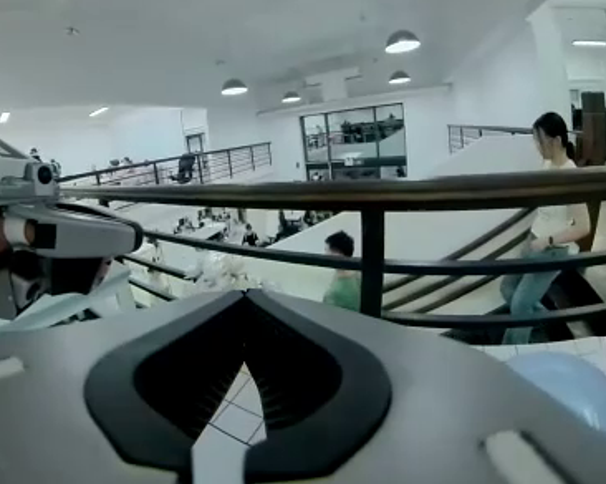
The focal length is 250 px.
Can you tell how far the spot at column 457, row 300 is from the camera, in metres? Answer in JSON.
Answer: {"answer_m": 2.125}
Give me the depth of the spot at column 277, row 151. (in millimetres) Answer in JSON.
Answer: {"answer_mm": 7199}
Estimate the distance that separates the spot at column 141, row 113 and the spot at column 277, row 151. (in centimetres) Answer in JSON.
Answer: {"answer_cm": 410.1}
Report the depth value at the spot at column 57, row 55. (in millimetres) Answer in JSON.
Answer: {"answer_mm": 1750}
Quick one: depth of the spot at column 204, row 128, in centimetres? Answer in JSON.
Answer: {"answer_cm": 543.7}
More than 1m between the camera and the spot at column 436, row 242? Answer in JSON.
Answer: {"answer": true}
